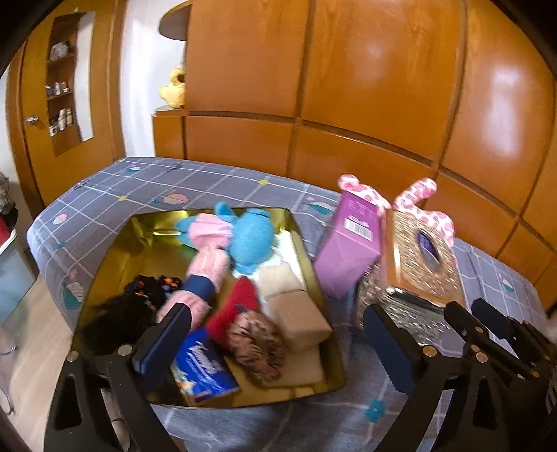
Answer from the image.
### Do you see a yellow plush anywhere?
yes

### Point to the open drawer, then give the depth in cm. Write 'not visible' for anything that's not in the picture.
not visible

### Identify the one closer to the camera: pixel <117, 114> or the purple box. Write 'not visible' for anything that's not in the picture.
the purple box

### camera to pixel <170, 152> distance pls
69.6cm

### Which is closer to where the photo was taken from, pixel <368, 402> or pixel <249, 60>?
pixel <368, 402>

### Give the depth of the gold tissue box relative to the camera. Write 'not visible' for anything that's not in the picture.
20.3cm

